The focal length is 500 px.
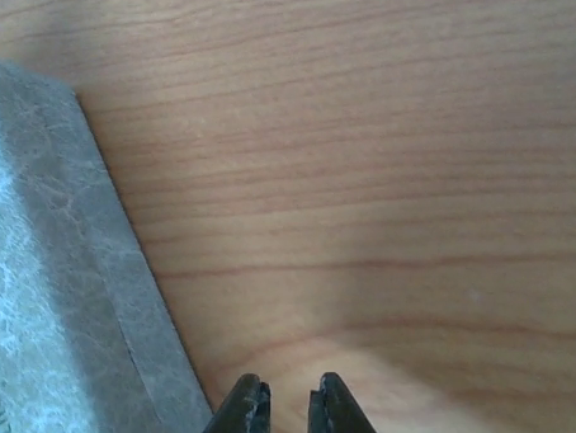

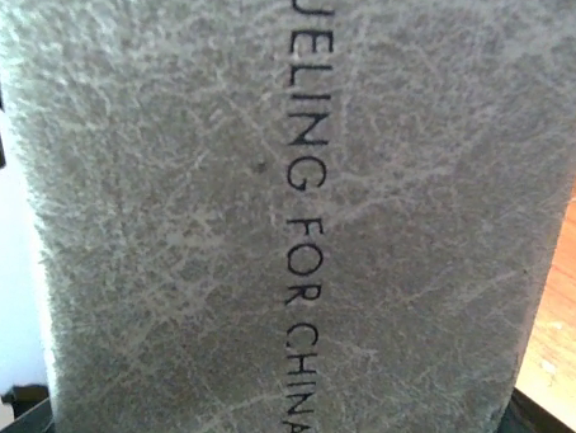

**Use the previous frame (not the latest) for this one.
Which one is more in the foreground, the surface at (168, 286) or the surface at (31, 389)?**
The surface at (31, 389).

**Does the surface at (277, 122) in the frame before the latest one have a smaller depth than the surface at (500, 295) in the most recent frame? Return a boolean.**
False

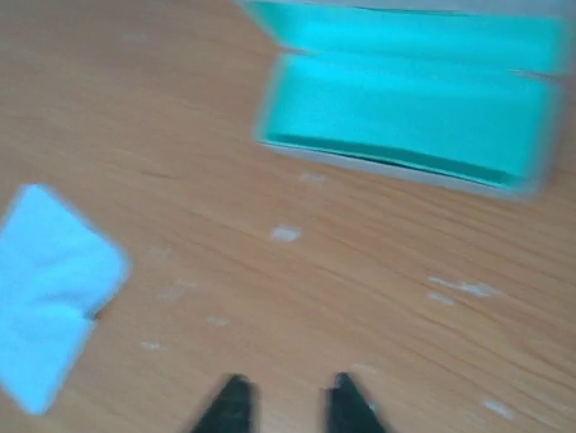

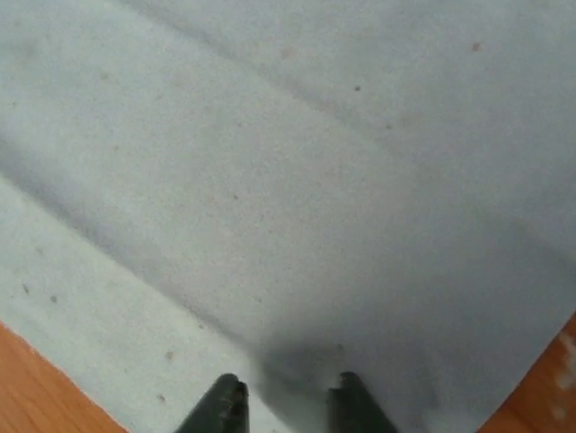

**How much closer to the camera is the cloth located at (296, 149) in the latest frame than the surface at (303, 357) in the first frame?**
2.4 centimetres.

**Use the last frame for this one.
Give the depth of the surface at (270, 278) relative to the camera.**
9.7 centimetres.

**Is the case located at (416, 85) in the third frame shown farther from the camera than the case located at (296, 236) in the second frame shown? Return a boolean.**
True

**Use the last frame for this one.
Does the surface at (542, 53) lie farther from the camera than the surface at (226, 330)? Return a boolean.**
False

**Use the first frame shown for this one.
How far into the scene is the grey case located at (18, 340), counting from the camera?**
10.9 centimetres.

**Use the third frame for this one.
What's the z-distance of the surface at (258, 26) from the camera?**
36.1 centimetres.

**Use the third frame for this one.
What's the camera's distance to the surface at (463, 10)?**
22.5 centimetres.

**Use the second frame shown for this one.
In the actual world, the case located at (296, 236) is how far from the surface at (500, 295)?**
3.2 centimetres.

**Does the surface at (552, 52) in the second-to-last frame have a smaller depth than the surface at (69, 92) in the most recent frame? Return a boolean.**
False

